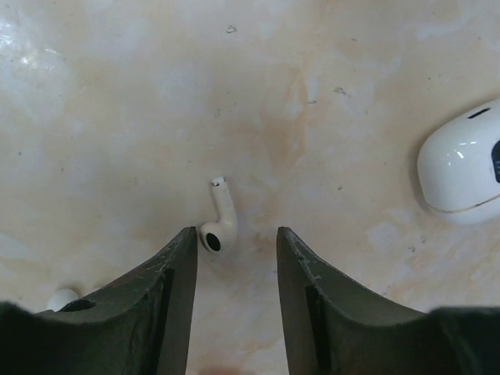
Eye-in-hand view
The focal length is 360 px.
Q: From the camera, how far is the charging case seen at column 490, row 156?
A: 13.2 cm
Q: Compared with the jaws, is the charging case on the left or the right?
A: Right
